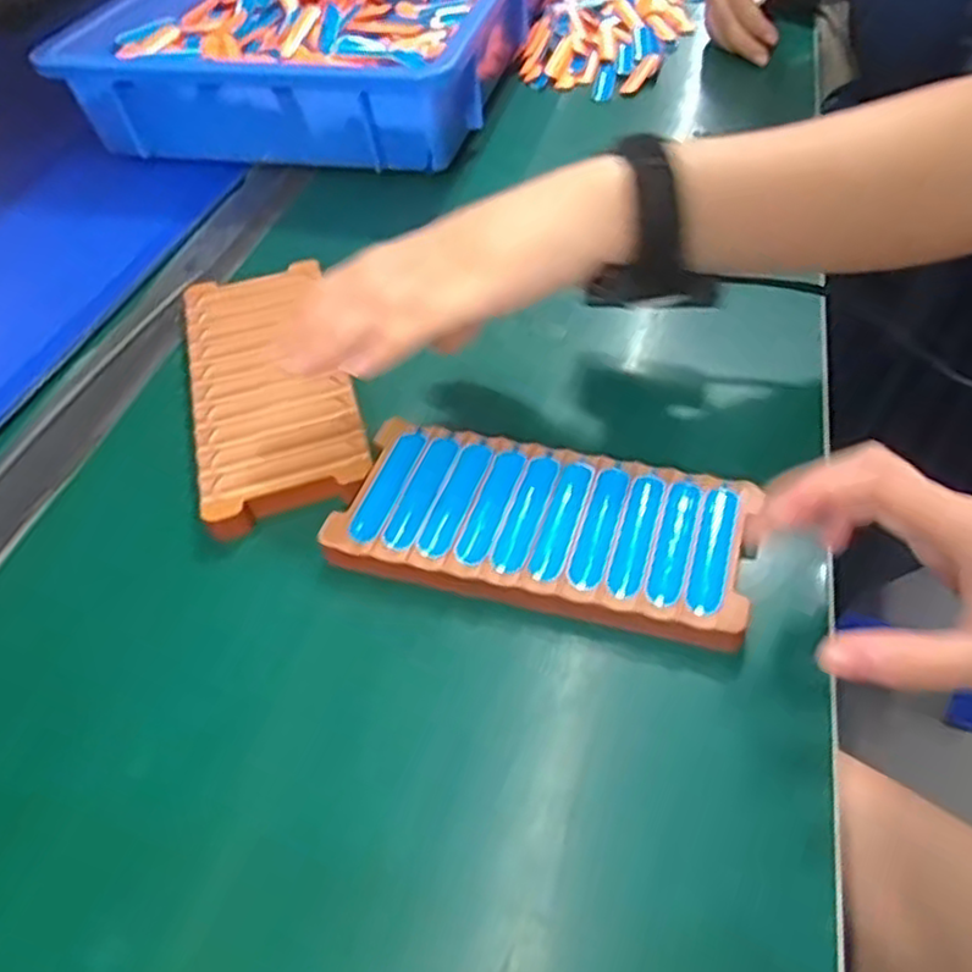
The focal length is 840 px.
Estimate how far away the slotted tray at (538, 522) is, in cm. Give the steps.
Opposite edges: (324, 522), (750, 607)
Actual span ~ 18.4 cm
Span in the image = sqrt((750 - 324)**2 + (607 - 522)**2) = 434 px
Depth = focal length * actual span / span in the image = 840 * 18.4 / 434 = 35.6 cm
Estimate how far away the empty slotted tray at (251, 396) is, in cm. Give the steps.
Opposite edges: (192, 284), (244, 535)
Actual span ~ 12.9 cm
Span in the image = sqrt((244 - 192)**2 + (535 - 284)**2) = 256 px
Depth = focal length * actual span / span in the image = 840 * 12.9 / 256 = 42.3 cm
